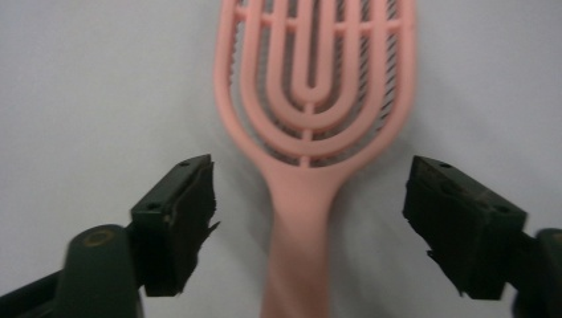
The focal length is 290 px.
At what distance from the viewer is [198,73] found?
0.462 ft

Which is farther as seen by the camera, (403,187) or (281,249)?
(403,187)

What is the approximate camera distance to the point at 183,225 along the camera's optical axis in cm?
7.2

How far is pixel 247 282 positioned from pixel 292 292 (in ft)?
0.099

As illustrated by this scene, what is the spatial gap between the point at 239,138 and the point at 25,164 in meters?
0.109

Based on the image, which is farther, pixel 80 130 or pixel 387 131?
pixel 80 130

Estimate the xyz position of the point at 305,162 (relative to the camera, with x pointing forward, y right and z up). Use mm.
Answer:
(105, 9, -1)

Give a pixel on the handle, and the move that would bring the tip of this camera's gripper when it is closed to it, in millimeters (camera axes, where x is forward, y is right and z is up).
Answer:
(297,219), offset (-9, -3, -15)

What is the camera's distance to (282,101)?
10.4 centimetres

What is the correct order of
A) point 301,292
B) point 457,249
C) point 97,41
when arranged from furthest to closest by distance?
point 97,41
point 301,292
point 457,249

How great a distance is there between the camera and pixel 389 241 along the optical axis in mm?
124

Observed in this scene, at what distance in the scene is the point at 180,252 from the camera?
0.231 ft

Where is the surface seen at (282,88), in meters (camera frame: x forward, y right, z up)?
(0.107, 0.001, 0.026)

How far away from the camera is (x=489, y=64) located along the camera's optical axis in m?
0.138

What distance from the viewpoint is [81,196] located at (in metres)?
0.130

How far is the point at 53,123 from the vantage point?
13.7 cm

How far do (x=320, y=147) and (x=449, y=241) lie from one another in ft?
0.162

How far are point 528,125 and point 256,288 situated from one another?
0.471 ft
